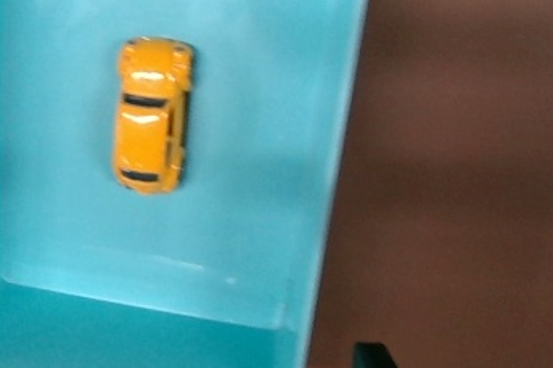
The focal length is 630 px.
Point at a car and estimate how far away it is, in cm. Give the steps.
Pixel: (150, 111)
Edge pixels: (143, 193), (157, 38)
Size in the image = √((157 − 143)² + (193 − 38)²) = 156 px
True size ≈ 10.4 cm
Depth = focal length × true size ÷ size in the image = 630 × 10.4 ÷ 156 = 42.0 cm
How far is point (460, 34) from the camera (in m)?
0.389
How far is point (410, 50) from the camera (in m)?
0.396
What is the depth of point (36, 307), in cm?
45.9
